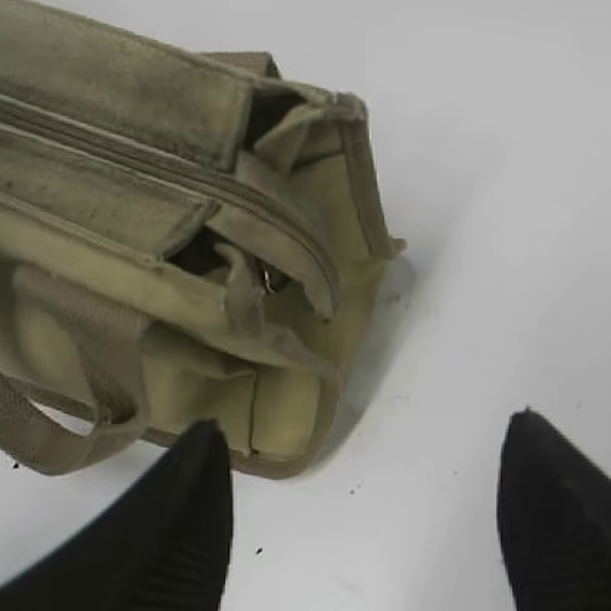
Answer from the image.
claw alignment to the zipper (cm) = left 8.9, up 2.5
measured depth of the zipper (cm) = 25.7
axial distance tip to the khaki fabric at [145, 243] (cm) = 13.2
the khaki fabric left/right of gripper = left
